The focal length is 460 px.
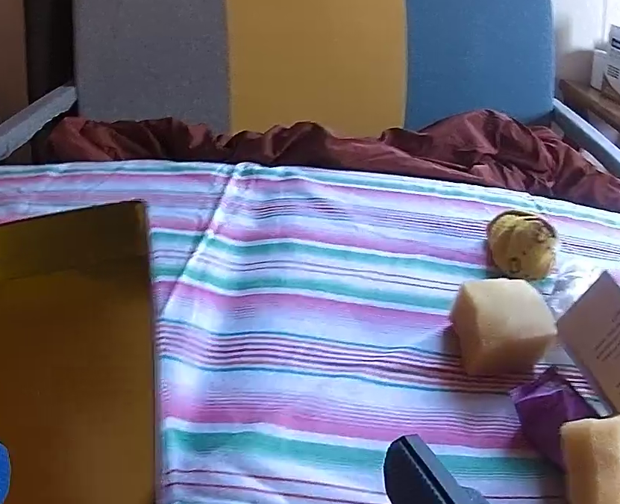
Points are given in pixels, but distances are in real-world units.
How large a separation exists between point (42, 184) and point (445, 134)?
0.549 metres

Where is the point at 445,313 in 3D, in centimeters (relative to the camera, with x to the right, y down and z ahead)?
(10.1, 4.2, 32.4)

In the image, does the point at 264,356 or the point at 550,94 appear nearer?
the point at 264,356

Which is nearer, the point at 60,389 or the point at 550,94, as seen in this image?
the point at 60,389

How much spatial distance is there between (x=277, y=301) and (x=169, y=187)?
210 mm

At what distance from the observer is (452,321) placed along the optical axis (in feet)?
0.980

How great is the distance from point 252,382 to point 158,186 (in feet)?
0.916

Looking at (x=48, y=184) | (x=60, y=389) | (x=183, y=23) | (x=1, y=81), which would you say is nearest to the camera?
(x=60, y=389)

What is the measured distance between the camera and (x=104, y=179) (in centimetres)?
47.5

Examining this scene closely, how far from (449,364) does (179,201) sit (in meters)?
0.287

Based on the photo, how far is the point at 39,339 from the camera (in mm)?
270

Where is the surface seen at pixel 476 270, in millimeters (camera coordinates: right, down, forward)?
(143, 13, 373)

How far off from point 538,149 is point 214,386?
0.648 meters

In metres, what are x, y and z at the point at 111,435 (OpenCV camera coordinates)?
(-0.105, 0.100, 0.217)

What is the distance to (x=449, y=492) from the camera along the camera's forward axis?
0.083m

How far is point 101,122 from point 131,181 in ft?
0.766

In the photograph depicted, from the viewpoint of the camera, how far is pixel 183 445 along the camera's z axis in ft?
0.721

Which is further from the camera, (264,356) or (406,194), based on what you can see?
(406,194)

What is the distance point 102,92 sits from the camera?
37.98 inches

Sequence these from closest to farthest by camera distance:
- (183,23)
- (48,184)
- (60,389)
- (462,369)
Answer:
(60,389) → (462,369) → (48,184) → (183,23)

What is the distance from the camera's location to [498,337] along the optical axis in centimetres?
26.3

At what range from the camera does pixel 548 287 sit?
36.4 cm

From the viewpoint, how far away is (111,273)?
0.334m
